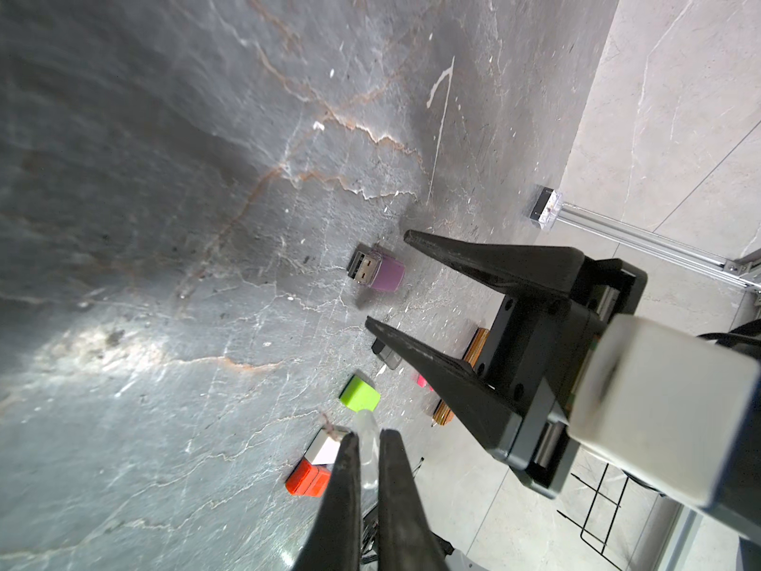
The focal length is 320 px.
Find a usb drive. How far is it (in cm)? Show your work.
Pixel: (374, 268)
Edges: (370, 286), (382, 253)
Size in pixels = √((382 − 370)² + (286 − 253)²) = 35 px
Physical size ≈ 1.7 cm
Distance = focal length × physical size ÷ size in pixels = 320 × 1.7 ÷ 35 = 15.5 cm
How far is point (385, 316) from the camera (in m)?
0.208
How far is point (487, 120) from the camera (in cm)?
21.0
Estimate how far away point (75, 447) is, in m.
0.079
